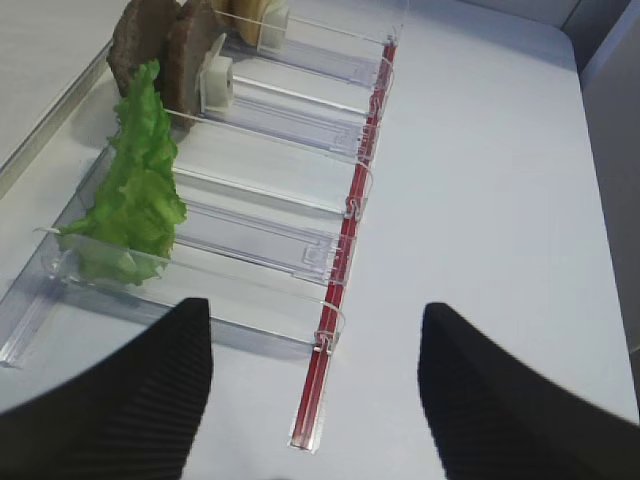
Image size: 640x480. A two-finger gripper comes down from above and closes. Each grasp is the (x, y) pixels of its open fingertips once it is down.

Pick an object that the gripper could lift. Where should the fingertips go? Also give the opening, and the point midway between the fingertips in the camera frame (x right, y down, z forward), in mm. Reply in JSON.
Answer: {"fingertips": [[104, 143], [197, 159]], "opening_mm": 49, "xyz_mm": [-92, -40, 264]}

